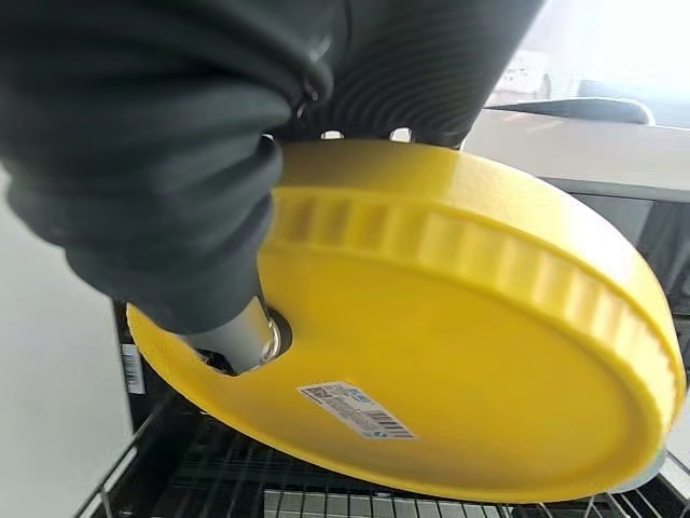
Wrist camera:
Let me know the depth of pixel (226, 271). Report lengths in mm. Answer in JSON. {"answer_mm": 61}
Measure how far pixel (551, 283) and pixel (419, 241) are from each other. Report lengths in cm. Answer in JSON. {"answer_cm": 3.0}
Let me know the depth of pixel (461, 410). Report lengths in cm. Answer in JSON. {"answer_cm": 14.3}
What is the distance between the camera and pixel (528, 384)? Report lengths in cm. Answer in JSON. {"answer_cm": 11.5}
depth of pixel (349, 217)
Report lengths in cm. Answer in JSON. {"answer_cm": 7.4}
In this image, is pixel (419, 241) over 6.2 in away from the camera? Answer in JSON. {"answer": false}
